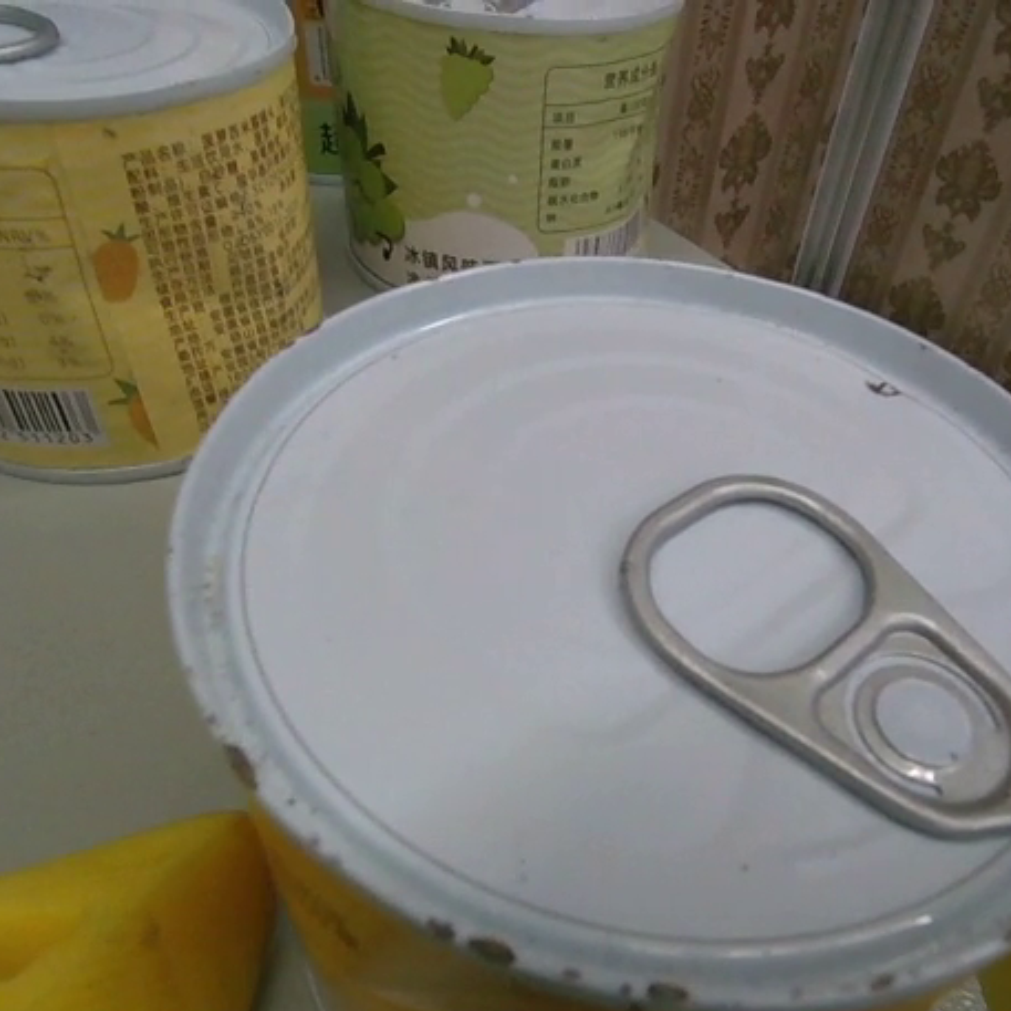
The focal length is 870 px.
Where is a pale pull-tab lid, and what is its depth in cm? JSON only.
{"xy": [817, 706], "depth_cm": 5.6}
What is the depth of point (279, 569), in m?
0.059
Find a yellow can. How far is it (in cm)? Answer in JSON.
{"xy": [98, 264], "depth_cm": 12.3}
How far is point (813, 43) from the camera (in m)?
0.745
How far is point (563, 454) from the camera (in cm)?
7.2
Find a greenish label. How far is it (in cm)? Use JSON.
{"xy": [492, 144], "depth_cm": 16.5}
